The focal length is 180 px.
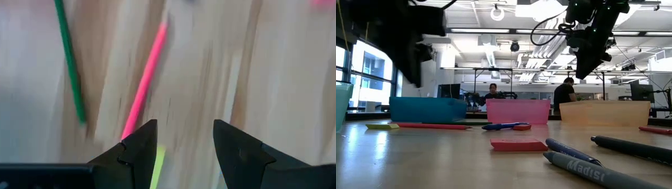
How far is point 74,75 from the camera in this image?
180 mm

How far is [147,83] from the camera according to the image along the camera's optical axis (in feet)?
0.596

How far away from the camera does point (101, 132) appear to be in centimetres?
18.2

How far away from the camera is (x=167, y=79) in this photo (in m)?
0.185

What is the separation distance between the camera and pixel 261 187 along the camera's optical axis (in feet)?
0.198

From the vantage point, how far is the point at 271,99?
18.7 centimetres

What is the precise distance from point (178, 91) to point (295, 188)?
14.3 cm

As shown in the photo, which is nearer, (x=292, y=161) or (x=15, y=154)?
(x=292, y=161)

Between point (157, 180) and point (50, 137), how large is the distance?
0.115 meters

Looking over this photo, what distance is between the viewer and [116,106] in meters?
0.183

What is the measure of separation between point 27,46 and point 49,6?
45 millimetres

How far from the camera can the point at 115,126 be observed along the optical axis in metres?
0.183

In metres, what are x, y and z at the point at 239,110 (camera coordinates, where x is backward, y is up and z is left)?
(-0.186, -0.017, -0.074)

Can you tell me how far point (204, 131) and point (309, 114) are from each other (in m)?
0.115

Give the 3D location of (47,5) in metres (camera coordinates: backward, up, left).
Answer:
(-0.183, 0.089, 0.121)

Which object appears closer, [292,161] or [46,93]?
[292,161]

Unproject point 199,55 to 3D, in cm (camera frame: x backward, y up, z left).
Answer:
(-18.6, 4.0, -3.2)

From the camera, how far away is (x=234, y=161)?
0.258 feet

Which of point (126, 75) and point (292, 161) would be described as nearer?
point (292, 161)

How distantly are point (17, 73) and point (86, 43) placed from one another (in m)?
0.074

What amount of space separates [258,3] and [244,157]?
18.1 cm
